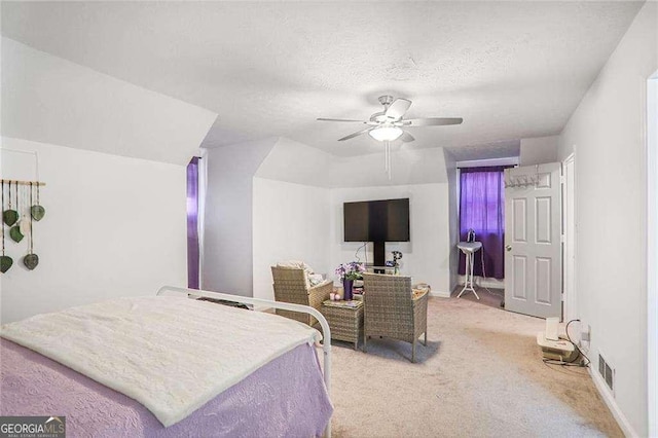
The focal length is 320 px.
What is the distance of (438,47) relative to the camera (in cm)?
211

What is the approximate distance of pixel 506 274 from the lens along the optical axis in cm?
462

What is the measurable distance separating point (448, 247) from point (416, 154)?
65.8 inches

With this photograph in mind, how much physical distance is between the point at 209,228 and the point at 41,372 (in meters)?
3.93

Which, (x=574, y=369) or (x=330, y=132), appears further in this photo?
(x=330, y=132)

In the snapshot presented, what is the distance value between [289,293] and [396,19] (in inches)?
109

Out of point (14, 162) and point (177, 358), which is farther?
point (14, 162)

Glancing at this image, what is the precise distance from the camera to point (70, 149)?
9.23 feet

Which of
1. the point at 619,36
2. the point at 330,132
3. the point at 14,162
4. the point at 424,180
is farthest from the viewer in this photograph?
the point at 424,180

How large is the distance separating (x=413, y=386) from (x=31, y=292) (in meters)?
3.10

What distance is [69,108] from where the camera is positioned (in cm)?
254

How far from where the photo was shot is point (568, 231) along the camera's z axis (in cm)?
393

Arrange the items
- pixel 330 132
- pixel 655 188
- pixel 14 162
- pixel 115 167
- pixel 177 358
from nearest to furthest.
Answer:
pixel 177 358 < pixel 655 188 < pixel 14 162 < pixel 115 167 < pixel 330 132

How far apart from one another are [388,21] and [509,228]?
376 cm

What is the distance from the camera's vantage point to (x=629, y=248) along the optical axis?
189 cm

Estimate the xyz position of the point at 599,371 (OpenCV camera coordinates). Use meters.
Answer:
(2.03, 1.15, 2.44)

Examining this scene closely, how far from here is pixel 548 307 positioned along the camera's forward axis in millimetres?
4191

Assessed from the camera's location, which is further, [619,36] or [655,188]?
[619,36]

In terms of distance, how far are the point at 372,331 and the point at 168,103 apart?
286cm

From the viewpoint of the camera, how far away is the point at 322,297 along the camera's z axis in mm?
3723

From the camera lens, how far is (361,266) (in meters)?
3.91

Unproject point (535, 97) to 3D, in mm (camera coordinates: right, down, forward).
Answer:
(1910, -1129, 3008)

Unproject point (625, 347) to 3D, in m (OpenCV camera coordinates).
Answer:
(1.79, 0.77, 1.96)
